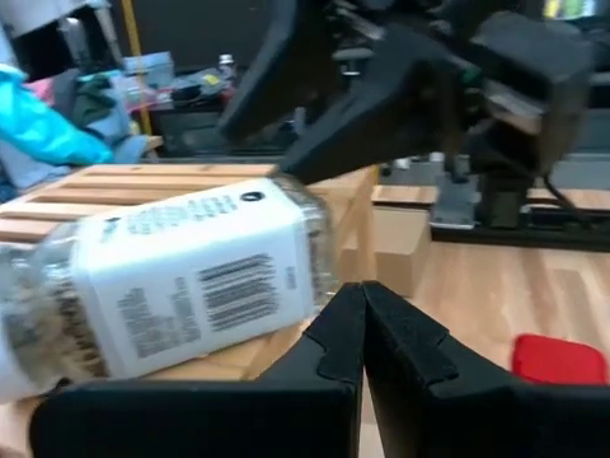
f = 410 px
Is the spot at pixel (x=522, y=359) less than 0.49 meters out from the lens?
Yep.
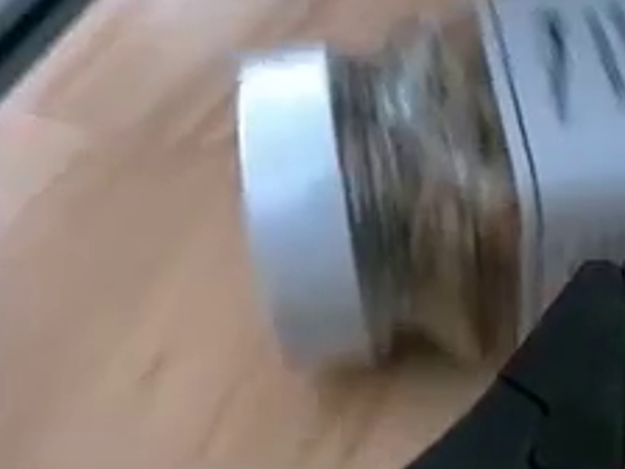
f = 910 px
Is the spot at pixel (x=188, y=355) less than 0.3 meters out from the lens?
Yep.
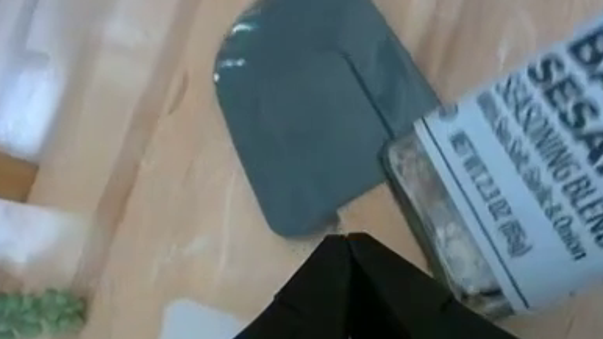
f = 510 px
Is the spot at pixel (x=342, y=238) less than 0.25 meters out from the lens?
Yep.
